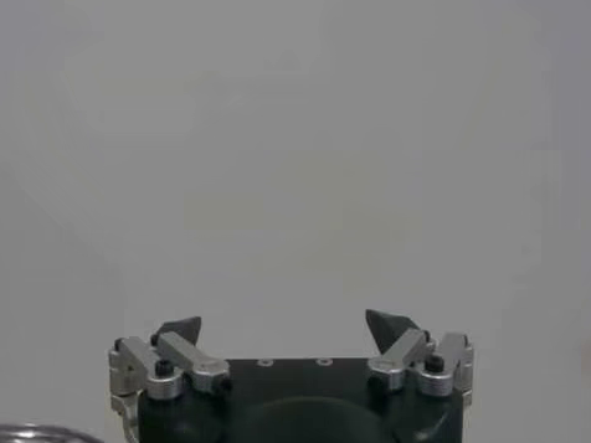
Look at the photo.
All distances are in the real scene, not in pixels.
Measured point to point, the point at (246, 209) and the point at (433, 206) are 23 cm apart.
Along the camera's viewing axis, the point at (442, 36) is 48 cm out.
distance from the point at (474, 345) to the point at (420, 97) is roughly 29 cm
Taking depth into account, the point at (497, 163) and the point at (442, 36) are 16 cm apart.
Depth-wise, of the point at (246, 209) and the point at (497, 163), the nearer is the point at (497, 163).
